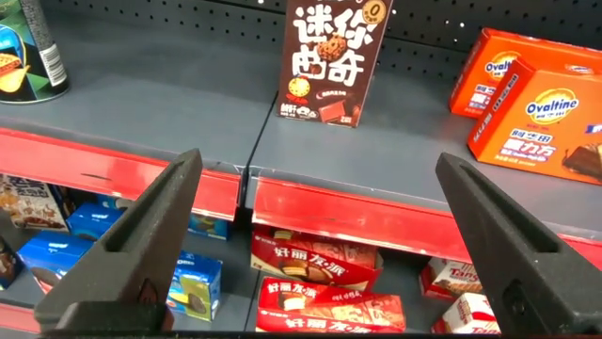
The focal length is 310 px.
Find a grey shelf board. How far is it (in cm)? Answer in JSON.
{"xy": [372, 160], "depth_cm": 28.0}
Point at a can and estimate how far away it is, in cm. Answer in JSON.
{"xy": [34, 81], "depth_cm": 26.7}
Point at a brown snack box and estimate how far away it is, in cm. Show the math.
Position in the image: (335, 28)
Opposite edges: (284, 53), (374, 63)
Apparent span = sqrt((374 - 284)**2 + (63 - 53)**2) = 91 px
Actual span ~ 8.3 cm
Depth = focal length * actual span / apparent span = 310 * 8.3 / 91 = 28.3 cm
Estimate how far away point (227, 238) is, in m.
0.649
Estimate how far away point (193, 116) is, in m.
0.294
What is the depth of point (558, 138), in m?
0.276
